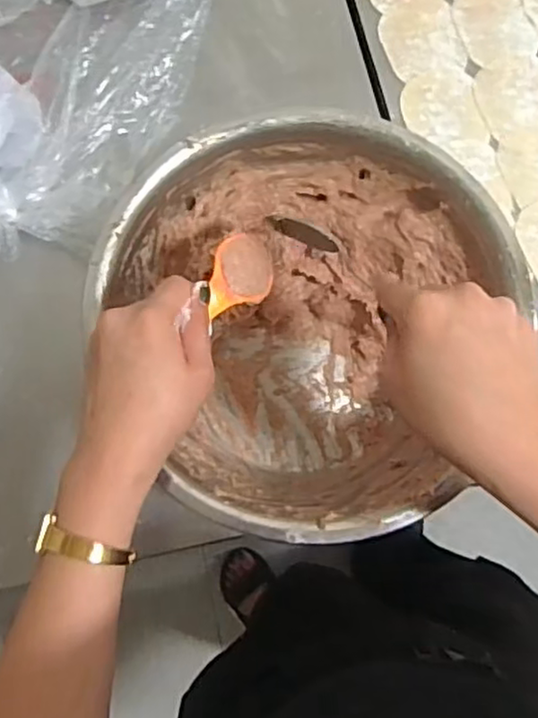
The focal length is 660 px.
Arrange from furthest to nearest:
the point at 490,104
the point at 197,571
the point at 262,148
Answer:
the point at 197,571
the point at 490,104
the point at 262,148

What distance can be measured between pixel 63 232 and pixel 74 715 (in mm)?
358

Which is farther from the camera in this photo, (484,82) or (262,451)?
(484,82)

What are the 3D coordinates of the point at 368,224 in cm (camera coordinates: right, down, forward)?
(7.4, -10.4, 50.9)

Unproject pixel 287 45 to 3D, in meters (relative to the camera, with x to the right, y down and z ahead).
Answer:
(0.016, -0.297, 0.615)

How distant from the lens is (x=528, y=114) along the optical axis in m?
0.599

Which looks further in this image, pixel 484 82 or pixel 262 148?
pixel 484 82

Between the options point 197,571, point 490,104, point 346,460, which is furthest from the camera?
point 197,571

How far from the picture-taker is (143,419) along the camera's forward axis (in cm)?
34.8

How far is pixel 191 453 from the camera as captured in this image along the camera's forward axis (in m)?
0.489

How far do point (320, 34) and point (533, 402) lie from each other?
0.444 metres

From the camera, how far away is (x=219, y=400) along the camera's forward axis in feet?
1.784

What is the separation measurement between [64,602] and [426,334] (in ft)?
0.729

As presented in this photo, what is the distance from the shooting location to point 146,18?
547mm

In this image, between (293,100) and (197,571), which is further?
(197,571)

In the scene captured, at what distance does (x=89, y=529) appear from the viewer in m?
0.340

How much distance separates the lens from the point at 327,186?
1.652 feet

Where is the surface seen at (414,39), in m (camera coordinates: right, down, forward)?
(0.132, -0.294, 0.606)

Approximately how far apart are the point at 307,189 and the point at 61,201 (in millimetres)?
201

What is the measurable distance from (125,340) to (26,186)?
0.822 feet

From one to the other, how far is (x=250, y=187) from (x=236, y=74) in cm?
17.6

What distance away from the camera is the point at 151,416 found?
0.350 metres

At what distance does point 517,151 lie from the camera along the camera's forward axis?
590 millimetres
